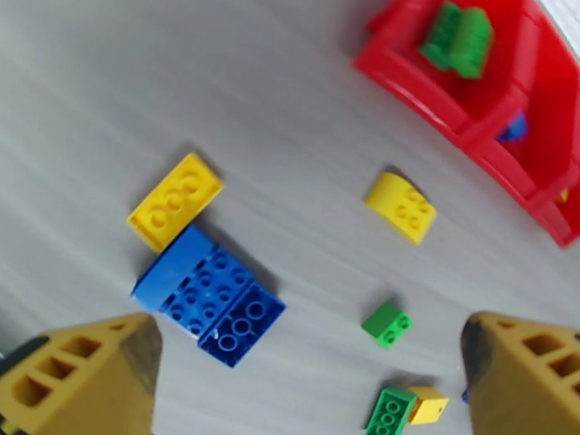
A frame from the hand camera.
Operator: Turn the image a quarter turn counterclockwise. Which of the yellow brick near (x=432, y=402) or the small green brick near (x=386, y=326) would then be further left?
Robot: The small green brick
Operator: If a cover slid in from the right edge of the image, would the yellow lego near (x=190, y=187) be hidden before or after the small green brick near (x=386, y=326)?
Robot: After
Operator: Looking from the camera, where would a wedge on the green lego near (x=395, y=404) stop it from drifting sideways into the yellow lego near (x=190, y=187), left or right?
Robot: Left
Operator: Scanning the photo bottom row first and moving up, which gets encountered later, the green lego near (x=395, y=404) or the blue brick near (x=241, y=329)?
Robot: The blue brick
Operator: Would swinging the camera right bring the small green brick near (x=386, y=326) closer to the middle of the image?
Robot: Yes
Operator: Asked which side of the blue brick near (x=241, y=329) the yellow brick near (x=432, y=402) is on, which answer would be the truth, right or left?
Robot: Right
